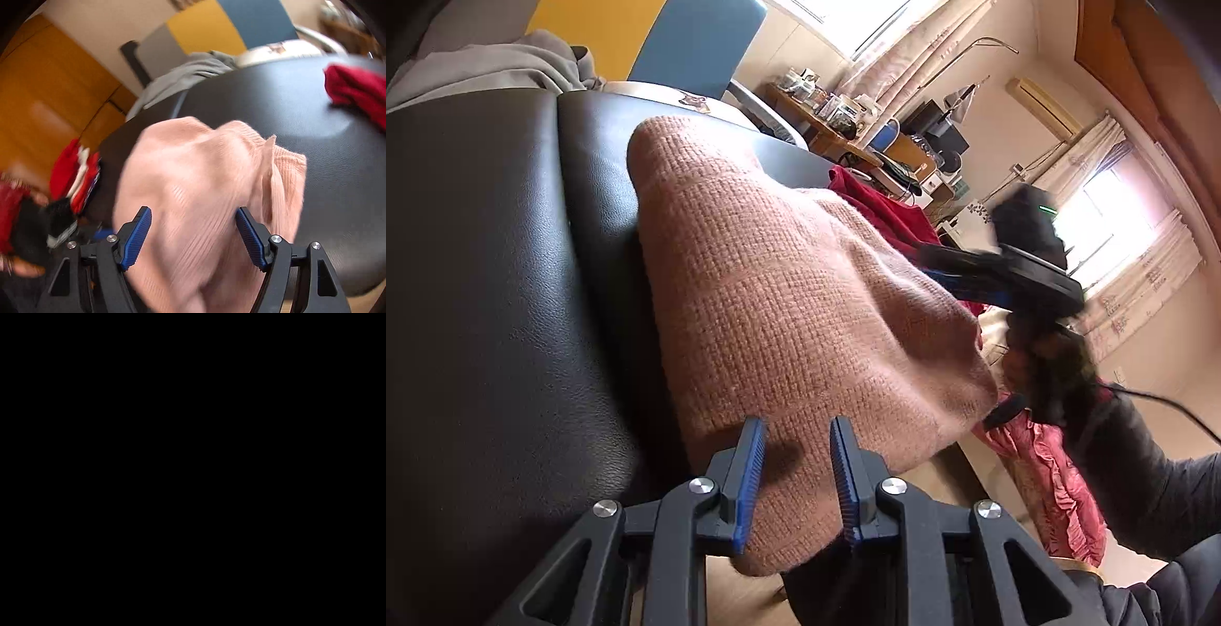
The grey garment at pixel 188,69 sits 71.8 centimetres from the camera.
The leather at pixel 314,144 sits 16.1 centimetres from the camera.
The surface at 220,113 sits 31.5 centimetres from the camera.
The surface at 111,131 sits 122.9 centimetres from the camera.
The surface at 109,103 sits 121.2 centimetres from the camera.
